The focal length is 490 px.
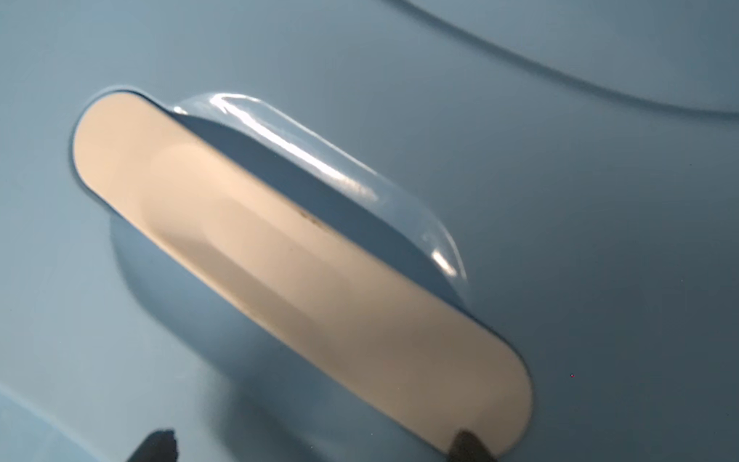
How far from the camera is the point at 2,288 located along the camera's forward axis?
11.1 cm

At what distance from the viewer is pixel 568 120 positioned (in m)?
0.101

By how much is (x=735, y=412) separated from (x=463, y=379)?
0.151ft

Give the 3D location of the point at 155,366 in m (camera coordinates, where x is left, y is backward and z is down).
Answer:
(0.049, -0.108, 0.028)

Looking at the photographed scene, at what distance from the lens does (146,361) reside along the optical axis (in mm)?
108

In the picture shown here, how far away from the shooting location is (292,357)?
0.104 m

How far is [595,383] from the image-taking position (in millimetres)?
99

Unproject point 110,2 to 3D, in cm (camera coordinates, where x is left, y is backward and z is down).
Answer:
(6.4, -10.8, -5.2)

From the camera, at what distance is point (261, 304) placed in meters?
0.105

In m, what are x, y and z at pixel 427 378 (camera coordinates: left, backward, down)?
(-0.010, -0.100, 0.026)

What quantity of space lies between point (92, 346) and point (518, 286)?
0.094m

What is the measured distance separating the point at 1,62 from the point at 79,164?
36 millimetres

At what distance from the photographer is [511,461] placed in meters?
0.100

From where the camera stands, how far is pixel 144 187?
0.107 meters

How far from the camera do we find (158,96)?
107 mm

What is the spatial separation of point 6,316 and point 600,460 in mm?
131

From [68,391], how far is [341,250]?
71 mm

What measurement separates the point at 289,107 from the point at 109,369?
69mm
